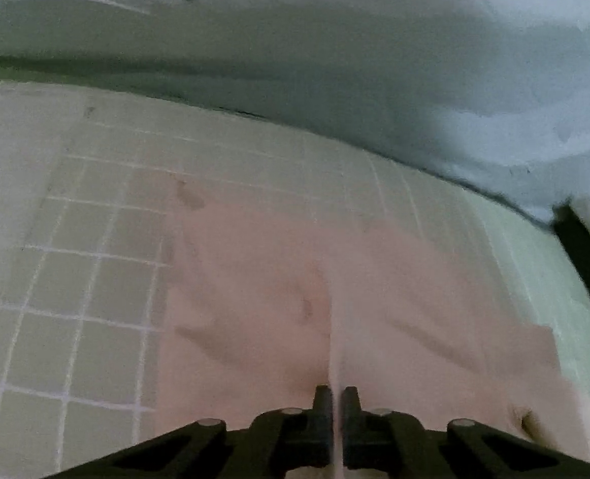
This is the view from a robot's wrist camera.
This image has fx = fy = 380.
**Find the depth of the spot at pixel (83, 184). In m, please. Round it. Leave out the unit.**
0.24

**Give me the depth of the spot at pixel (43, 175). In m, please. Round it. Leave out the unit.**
0.23

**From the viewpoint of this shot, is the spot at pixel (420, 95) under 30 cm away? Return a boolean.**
false

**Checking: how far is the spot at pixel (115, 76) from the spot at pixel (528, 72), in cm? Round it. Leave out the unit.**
42

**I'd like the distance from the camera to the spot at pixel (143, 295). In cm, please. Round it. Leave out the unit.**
20

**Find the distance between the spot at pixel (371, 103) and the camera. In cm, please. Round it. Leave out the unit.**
37

